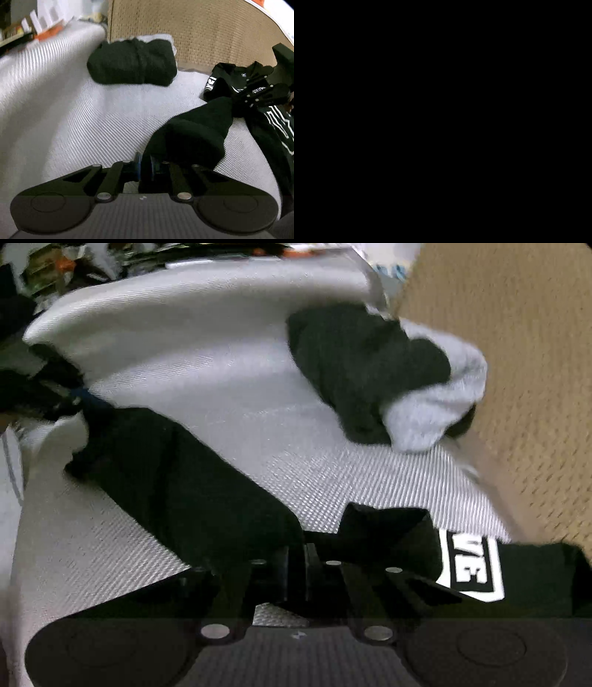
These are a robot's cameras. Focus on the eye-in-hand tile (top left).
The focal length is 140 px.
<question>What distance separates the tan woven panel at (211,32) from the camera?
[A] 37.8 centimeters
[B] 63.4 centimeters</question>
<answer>[A] 37.8 centimeters</answer>
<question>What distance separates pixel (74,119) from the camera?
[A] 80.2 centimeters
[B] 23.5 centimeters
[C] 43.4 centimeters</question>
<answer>[B] 23.5 centimeters</answer>
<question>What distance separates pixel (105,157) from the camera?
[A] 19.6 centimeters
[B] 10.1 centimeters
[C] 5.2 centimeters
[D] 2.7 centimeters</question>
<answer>[A] 19.6 centimeters</answer>
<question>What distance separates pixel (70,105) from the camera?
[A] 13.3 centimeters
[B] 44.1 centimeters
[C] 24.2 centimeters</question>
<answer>[C] 24.2 centimeters</answer>
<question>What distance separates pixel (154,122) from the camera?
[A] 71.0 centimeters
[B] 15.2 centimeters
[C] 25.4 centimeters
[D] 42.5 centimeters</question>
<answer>[C] 25.4 centimeters</answer>
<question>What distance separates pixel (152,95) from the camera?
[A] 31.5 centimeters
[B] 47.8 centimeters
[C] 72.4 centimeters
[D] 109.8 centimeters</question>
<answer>[A] 31.5 centimeters</answer>
